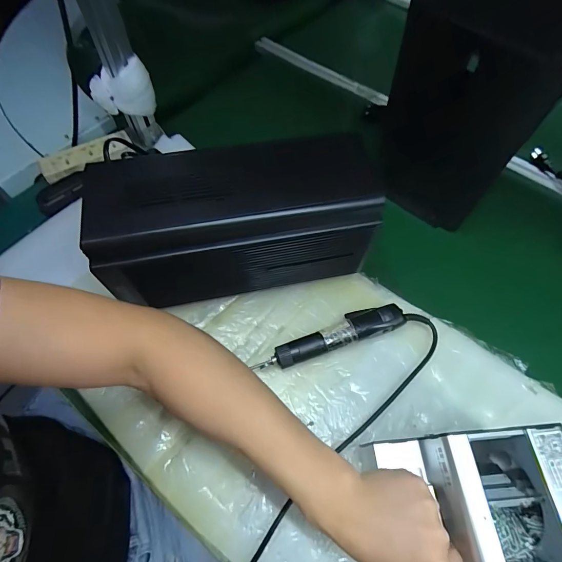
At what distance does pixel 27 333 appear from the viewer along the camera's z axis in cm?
25.9

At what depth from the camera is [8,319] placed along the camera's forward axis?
256 mm

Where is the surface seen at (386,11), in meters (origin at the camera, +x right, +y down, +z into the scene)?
(0.329, -0.836, 1.084)

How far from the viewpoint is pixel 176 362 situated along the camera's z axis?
308 mm

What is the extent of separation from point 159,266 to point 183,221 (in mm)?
69

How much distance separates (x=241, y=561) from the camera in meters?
0.406

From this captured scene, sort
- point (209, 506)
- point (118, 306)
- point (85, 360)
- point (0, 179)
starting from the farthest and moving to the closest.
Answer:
point (0, 179) → point (209, 506) → point (118, 306) → point (85, 360)

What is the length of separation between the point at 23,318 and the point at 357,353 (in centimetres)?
41.1

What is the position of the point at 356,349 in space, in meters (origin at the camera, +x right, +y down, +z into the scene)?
(0.114, 0.103, 0.526)

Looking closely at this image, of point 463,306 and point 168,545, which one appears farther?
point 463,306

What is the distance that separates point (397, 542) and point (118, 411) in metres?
0.373

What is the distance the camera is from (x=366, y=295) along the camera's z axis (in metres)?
0.566

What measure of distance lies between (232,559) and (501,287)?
2.034 feet

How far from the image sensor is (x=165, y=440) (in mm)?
461

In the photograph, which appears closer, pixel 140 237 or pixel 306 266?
pixel 140 237

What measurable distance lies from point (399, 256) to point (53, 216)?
65.2cm

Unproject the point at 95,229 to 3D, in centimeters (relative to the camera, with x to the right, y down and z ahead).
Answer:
(-20.6, -5.7, 38.8)

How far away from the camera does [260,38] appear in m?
0.933

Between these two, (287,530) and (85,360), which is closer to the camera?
(85,360)

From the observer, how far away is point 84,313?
0.289 meters

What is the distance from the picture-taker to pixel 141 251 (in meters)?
0.403

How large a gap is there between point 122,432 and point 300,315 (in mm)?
299

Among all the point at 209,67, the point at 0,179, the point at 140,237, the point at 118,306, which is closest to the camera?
the point at 118,306
